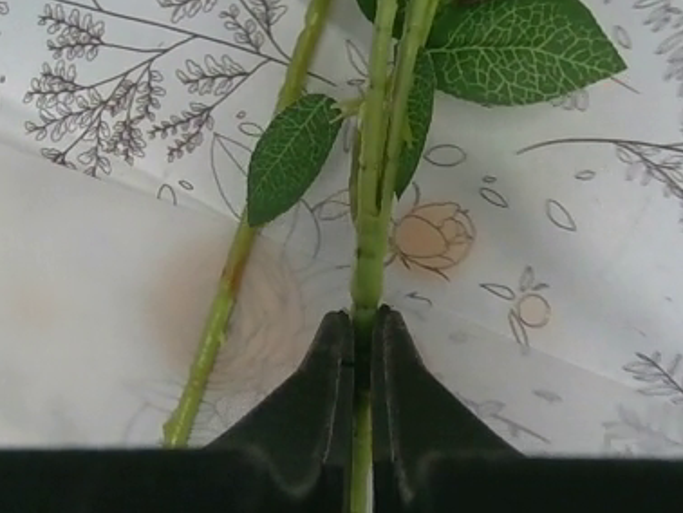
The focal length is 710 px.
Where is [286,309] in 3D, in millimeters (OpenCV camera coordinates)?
(-13, 13, 177)

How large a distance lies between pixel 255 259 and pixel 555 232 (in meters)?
0.073

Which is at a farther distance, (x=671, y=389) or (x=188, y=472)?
(x=671, y=389)

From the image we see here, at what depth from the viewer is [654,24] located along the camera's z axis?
0.531 feet

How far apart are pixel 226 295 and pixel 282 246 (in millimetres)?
18

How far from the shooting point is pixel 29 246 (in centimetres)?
18.7

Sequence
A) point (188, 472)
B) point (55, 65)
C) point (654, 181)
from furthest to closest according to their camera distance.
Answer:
point (55, 65), point (654, 181), point (188, 472)

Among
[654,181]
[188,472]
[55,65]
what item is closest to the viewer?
[188,472]

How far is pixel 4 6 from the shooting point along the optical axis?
187 mm

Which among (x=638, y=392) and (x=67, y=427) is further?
(x=67, y=427)

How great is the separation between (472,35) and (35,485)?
0.429ft

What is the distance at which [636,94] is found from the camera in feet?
0.535

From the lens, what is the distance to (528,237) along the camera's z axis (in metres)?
0.168

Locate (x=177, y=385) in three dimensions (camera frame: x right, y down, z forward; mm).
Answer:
(-41, 32, 182)

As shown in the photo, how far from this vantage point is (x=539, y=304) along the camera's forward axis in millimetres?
168

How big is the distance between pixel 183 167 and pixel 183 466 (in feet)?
0.504

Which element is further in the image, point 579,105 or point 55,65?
point 55,65

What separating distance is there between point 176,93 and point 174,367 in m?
0.069

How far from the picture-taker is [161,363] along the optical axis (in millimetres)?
182

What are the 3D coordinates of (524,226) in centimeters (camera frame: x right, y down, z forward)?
(4.4, -0.7, 16.8)

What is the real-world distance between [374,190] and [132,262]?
72 mm

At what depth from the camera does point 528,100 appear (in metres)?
0.144

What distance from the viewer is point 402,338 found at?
0.408 feet
